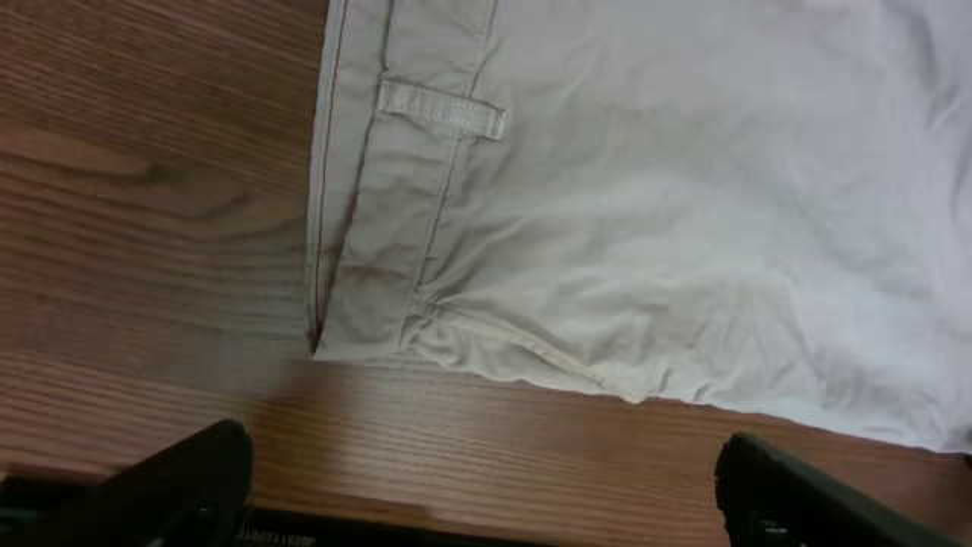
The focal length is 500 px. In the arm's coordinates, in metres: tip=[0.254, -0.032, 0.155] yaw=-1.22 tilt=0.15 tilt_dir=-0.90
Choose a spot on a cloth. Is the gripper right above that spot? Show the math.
Cloth: pixel (640, 210)
Going straight down, the gripper lands at: (443, 217)
Offset right in the image ≈ 0.099 m
Offset up in the image ≈ 0.000 m
Image right, in the arm's axes = (cos(yaw), sin(yaw)) = (cos(-1.22), sin(-1.22)) = (0.344, -0.939)
Image up, in the arm's axes = (-sin(yaw), cos(yaw)) = (0.939, 0.344)
Move = offset right × image right + offset up × image up = 0.099 × (0.344, -0.939) + 0.000 × (0.939, 0.344) = (0.034, -0.093) m
Target = tip + move = (0.254, -0.032) + (0.034, -0.093) = (0.288, -0.125) m
Length of the move = √(0.034² + (-0.093)²) = 0.099 m
Lined up (within 0.02 m)? 0.099 ≥ 0.02, so no
